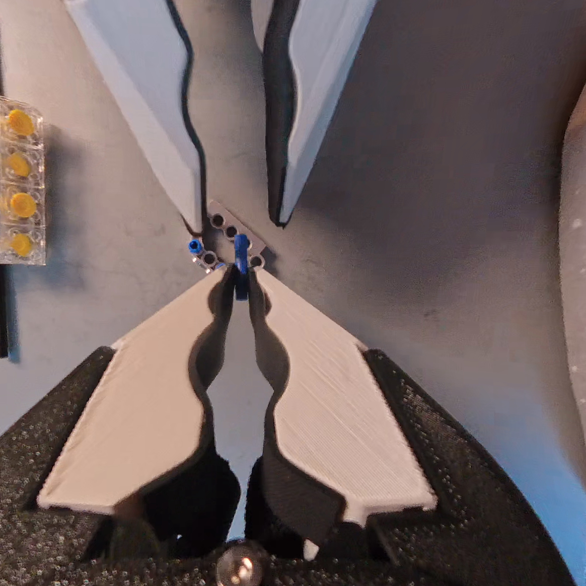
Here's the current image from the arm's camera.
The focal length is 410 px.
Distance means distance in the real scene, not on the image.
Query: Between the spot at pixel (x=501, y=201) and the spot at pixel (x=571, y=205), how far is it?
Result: About 2.8 cm.
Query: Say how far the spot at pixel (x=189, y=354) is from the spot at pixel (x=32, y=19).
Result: About 18.0 cm.
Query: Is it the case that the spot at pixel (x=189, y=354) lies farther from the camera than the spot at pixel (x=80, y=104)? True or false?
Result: False.
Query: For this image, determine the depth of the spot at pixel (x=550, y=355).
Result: About 22.8 cm.
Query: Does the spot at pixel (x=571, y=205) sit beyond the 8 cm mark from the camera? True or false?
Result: True.
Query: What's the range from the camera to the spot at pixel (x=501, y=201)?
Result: About 21.8 cm.
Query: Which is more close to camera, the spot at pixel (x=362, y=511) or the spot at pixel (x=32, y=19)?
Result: The spot at pixel (x=362, y=511).
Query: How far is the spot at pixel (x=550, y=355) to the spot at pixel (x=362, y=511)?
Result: About 20.5 cm.
